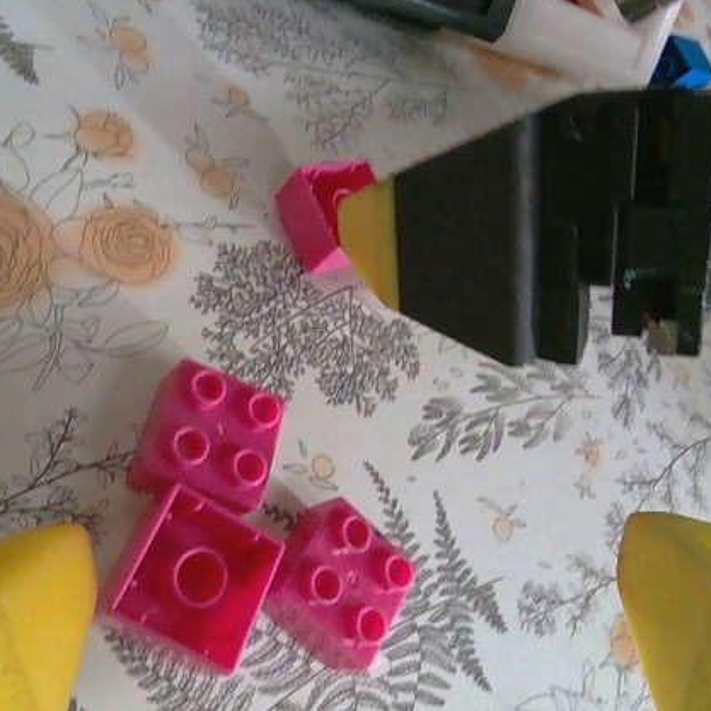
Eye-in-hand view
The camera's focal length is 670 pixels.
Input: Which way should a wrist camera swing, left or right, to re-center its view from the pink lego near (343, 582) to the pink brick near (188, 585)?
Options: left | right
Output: left
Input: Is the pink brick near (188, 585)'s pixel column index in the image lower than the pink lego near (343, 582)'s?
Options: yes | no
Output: yes
